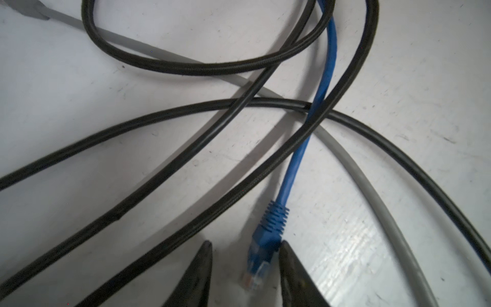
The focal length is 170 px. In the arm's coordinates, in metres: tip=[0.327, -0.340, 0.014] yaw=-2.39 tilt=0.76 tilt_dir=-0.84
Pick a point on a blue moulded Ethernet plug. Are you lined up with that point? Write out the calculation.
Blue moulded Ethernet plug: at (266, 237)
Spot straight below the gripper: (242, 247)
Offset right in the picture ≈ 0.013 m
Offset up in the picture ≈ 0.006 m
Picture right, in the arm's axes = (cos(yaw), sin(yaw)) = (cos(-2.39), sin(-2.39)) = (-0.731, -0.683)
Picture up, in the arm's axes = (-sin(yaw), cos(yaw)) = (0.683, -0.731)
Move = offset right * picture right + offset up * picture up = 0.013 * (-0.731, -0.683) + 0.006 * (0.683, -0.731) = (-0.005, -0.013) m
New position = tip + move = (0.327, -0.340) + (-0.005, -0.013) = (0.322, -0.353) m
Distance to move = sqrt((-0.005)^2 + (-0.013)^2) = 0.014 m
Lined up (within 0.02 m)? 0.014 < 0.02, so yes
